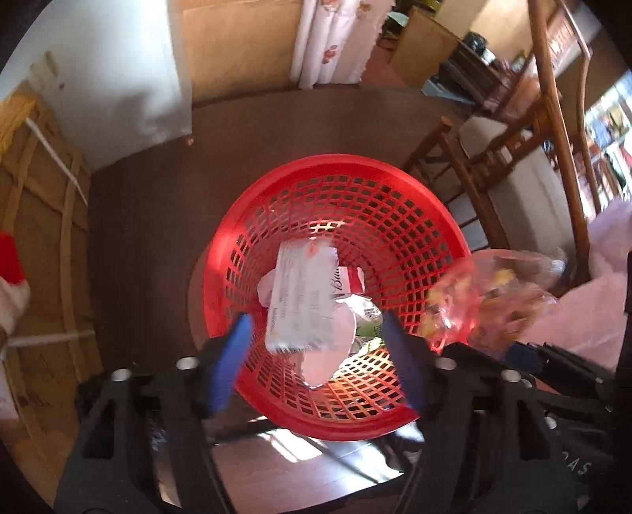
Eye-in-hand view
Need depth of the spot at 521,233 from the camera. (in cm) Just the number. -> 35.3
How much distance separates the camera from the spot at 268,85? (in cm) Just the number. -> 106.5
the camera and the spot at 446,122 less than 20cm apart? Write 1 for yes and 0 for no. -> 0
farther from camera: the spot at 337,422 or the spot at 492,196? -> spot at 492,196
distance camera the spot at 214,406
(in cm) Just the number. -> 6.5
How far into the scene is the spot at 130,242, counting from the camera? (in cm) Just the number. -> 61.5
